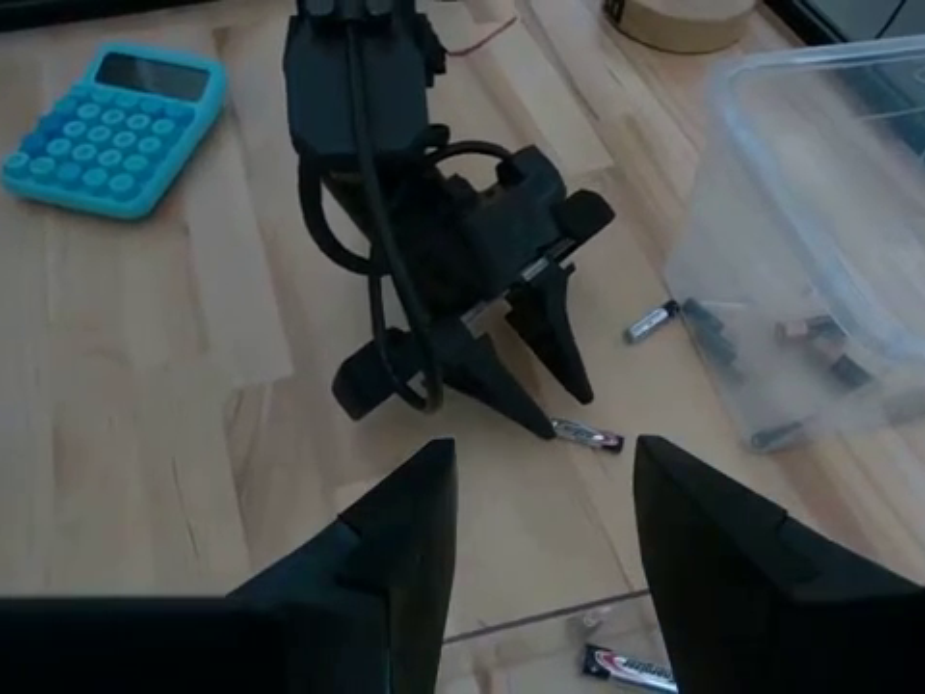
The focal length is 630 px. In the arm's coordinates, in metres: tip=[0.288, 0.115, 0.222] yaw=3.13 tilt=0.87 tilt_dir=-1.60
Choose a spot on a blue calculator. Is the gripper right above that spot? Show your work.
Blue calculator: pixel (101, 157)
Where the gripper would land: (494, 616)
Offset right in the image ≈ -0.266 m
Offset up in the image ≈ 0.286 m
Image right, in the arm's axes = (cos(yaw), sin(yaw)) = (cos(3.13), sin(3.13)) = (-1.000, 0.012)
Image up, in the arm's axes = (-sin(yaw), cos(yaw)) = (-0.012, -1.000)
Move = offset right × image right + offset up × image up = -0.266 × (-1.000, 0.012) + 0.286 × (-0.012, -1.000) = (0.263, -0.289) m
Goal = tip + move = (0.288, 0.115) + (0.263, -0.289) = (0.551, -0.174) m
Distance to move = √(0.263² + (-0.289)²) = 0.391 m
Lined up (within 0.02 m)? 0.391 ≥ 0.02, so no
